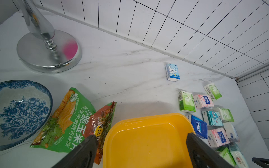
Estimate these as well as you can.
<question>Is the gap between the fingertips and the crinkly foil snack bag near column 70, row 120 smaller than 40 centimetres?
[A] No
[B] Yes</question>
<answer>B</answer>
